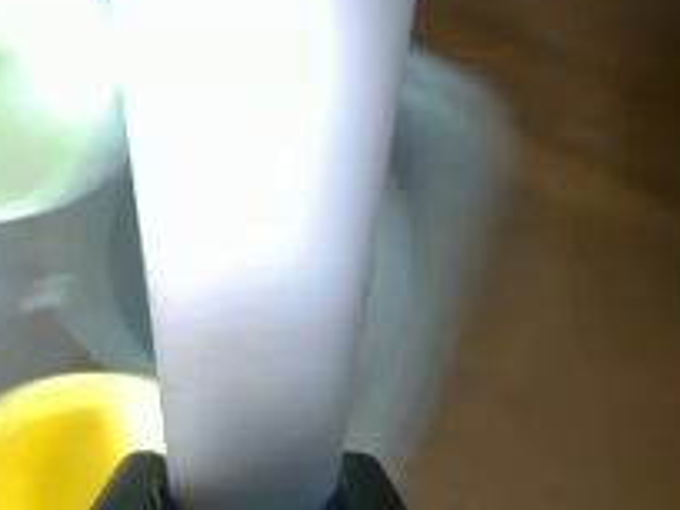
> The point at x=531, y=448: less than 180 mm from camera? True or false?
False.
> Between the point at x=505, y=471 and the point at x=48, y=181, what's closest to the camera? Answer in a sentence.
Between the point at x=505, y=471 and the point at x=48, y=181, the one that comes first in depth is the point at x=48, y=181.
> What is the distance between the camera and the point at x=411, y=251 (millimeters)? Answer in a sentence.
In camera coordinates, the point at x=411, y=251 has a depth of 361 mm.
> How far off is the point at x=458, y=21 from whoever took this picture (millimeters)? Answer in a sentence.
Looking through the camera, the point at x=458, y=21 is about 368 mm away.
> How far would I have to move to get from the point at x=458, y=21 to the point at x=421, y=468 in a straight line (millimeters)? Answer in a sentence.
Taking depth into account, the point at x=458, y=21 and the point at x=421, y=468 are 148 mm apart.
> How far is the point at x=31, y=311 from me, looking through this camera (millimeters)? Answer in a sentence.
The estimated depth of the point at x=31, y=311 from the camera is 343 mm.
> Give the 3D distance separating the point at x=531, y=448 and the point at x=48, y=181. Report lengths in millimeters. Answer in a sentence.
A string stretched from the point at x=531, y=448 to the point at x=48, y=181 would measure 182 mm.
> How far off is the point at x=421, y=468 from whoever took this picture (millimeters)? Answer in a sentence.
As far as I can tell, the point at x=421, y=468 is 356 mm from the camera.
